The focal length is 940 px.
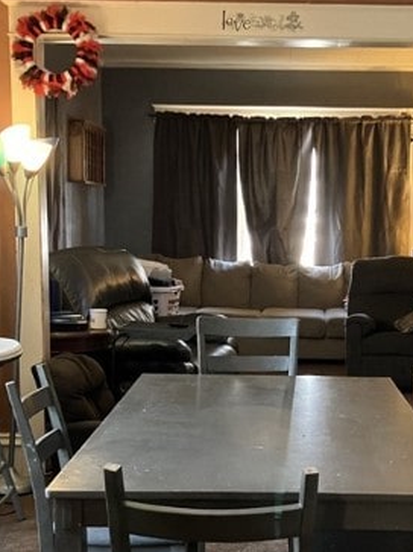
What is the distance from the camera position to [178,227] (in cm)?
879

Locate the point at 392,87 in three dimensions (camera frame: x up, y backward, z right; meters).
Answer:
(1.71, -8.64, 1.70)

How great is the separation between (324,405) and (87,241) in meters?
5.76

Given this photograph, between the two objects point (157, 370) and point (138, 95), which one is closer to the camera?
point (157, 370)

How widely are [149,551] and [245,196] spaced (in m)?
6.46

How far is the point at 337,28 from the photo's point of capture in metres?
4.47

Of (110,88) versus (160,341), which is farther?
(110,88)

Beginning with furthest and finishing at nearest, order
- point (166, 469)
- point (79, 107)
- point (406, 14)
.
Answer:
1. point (79, 107)
2. point (406, 14)
3. point (166, 469)

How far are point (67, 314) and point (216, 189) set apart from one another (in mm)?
3683

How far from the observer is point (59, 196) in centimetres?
734

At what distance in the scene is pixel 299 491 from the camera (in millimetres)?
1910

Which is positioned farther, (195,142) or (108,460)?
(195,142)

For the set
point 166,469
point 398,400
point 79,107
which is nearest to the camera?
point 166,469

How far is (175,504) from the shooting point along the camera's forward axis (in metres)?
1.98

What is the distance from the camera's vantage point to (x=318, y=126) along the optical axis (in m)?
8.64

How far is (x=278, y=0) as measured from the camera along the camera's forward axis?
453cm

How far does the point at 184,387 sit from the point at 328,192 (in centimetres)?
576

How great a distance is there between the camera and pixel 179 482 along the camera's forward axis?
202 cm

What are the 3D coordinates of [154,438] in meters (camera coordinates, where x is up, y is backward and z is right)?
(-0.42, -2.42, -0.14)

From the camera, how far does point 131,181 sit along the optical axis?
8.94 m

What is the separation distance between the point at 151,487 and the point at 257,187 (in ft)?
22.7

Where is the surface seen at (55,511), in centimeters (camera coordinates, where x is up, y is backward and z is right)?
(-49, -196, -32)

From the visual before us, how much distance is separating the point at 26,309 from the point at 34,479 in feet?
7.72
